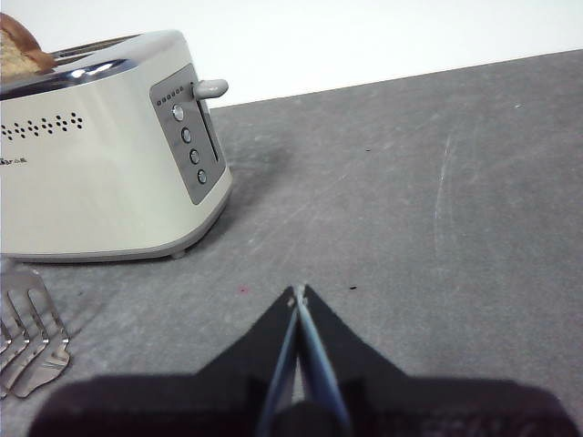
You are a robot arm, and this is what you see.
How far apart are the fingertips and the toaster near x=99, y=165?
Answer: roughly 269 mm
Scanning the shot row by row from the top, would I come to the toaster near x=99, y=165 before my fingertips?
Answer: yes
